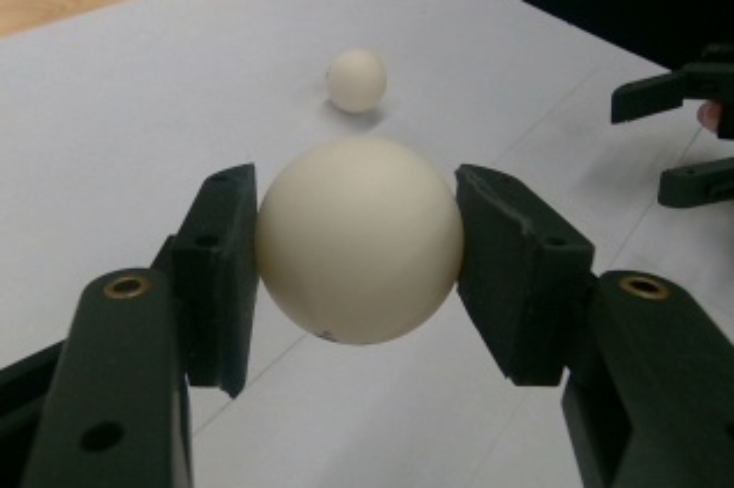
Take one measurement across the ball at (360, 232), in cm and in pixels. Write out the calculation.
Actual size ≈ 4.3 cm
Opposite edges: (360, 137), (360, 343)
Apparent size = 343 - 137 = 206 px
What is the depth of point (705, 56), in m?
0.311
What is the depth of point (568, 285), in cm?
8.0
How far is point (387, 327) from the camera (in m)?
0.101
